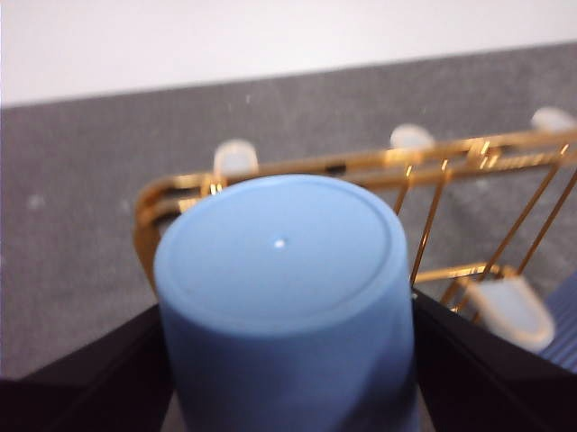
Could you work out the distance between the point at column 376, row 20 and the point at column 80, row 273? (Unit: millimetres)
around 464 millimeters
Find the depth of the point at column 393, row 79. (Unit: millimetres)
around 583 millimeters
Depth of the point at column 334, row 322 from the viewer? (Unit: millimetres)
around 75 millimeters
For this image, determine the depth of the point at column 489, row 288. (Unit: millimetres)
around 157 millimeters
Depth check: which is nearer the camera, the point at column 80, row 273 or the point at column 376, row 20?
the point at column 80, row 273
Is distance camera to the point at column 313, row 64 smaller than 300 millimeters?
no
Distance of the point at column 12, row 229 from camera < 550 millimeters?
yes
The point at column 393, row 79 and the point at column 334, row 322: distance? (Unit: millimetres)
around 567 millimeters
